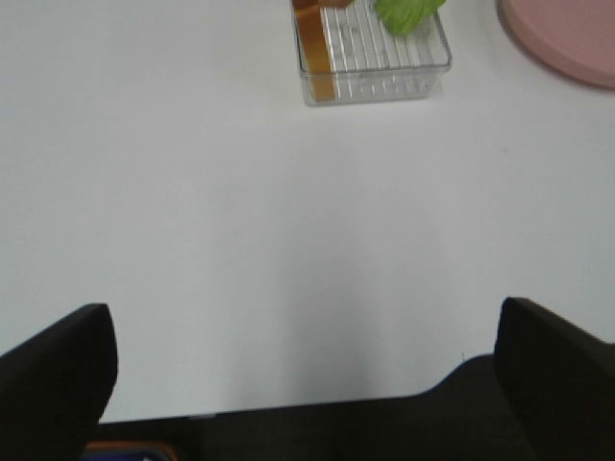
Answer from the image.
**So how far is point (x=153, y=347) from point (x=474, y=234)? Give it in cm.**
About 26.3 centimetres

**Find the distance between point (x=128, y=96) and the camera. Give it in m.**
About 0.442 metres

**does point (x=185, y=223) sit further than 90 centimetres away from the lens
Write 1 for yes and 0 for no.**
0

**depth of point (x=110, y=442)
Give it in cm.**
About 33.5 centimetres

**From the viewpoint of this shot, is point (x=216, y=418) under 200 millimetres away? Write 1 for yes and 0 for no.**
0

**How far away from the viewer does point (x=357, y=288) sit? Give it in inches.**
About 14.4 inches

